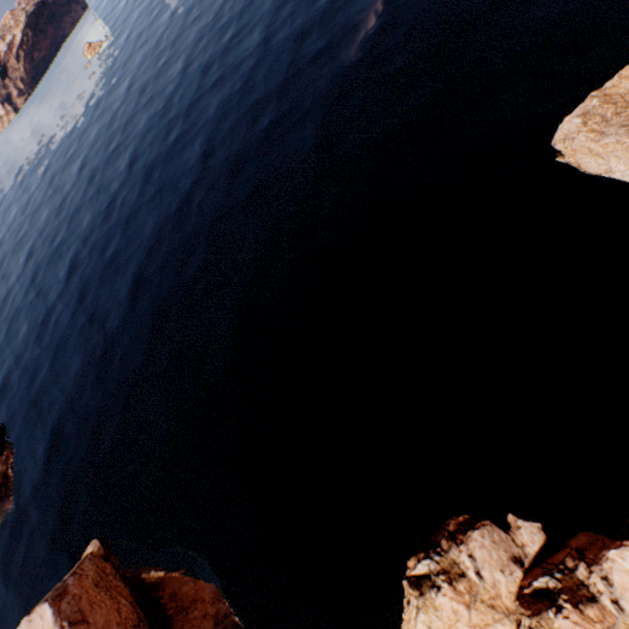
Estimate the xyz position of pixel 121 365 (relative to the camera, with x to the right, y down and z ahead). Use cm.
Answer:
(-2140, 554, 4229)

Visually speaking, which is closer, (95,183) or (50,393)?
(50,393)

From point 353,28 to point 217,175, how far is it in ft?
75.6

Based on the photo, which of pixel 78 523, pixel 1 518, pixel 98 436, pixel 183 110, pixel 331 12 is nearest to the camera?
pixel 78 523

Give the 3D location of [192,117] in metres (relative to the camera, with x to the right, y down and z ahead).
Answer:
(-18.52, -29.76, 57.41)

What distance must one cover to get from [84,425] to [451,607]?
39031mm

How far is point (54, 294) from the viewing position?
192 ft

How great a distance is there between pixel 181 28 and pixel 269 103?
46998 millimetres

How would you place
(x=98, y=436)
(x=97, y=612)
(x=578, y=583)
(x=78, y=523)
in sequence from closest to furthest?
(x=578, y=583), (x=97, y=612), (x=78, y=523), (x=98, y=436)

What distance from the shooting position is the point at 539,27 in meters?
30.5

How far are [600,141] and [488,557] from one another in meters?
23.9

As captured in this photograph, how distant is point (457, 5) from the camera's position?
36409mm

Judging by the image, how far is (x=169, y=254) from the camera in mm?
45904

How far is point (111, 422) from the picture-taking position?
39359mm

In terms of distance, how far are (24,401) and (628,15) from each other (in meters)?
72.1

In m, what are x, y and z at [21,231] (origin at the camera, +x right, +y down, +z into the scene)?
(-61.01, -17.30, 79.03)

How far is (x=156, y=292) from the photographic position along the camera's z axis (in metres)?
44.3

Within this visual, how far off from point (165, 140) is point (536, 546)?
214 feet

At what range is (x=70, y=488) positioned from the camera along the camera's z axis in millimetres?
38642

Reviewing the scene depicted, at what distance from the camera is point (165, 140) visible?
5917 cm

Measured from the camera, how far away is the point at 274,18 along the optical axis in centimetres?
5583

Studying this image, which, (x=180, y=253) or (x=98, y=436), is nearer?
(x=98, y=436)

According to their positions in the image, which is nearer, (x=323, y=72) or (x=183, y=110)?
(x=323, y=72)
